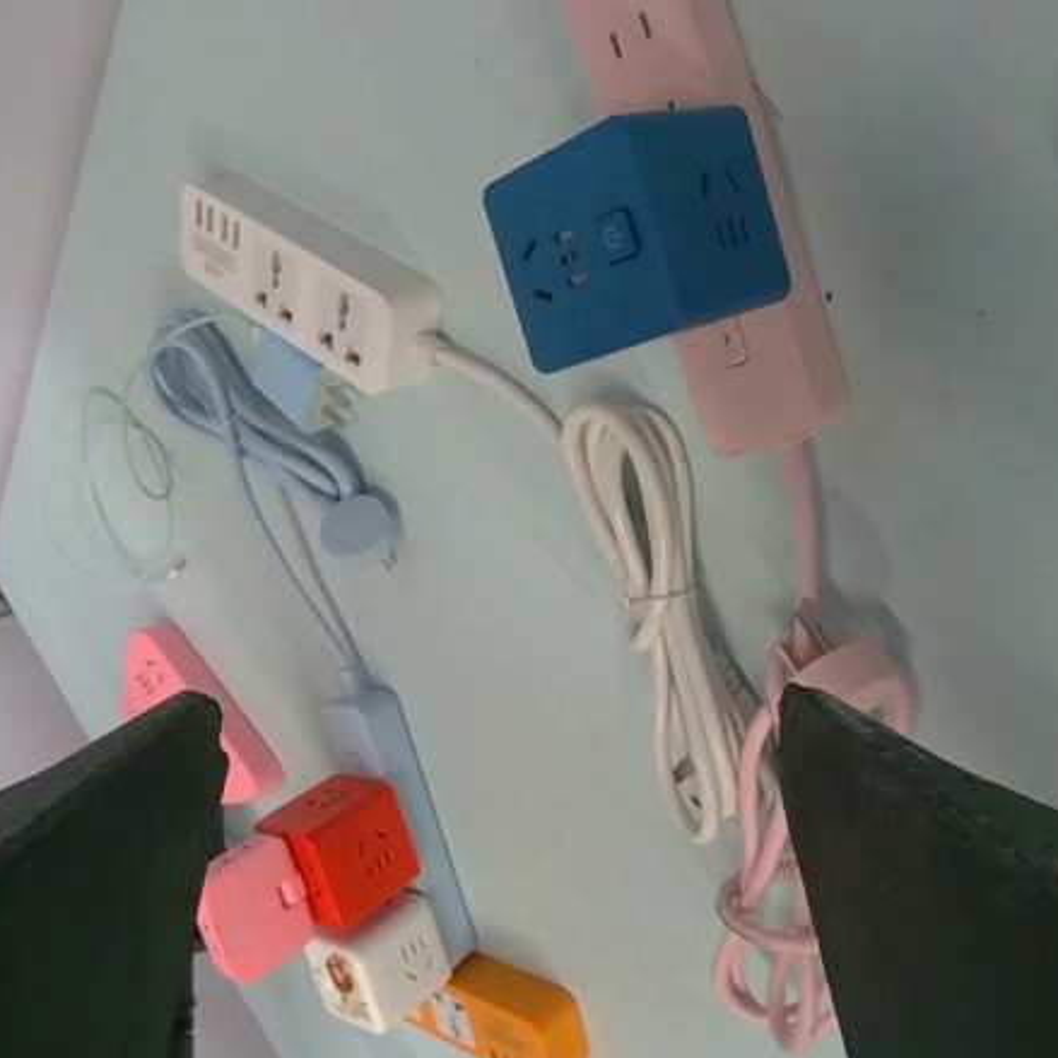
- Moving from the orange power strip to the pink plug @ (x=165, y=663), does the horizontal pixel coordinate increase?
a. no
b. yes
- a
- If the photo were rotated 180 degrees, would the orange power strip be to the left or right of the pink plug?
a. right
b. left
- b
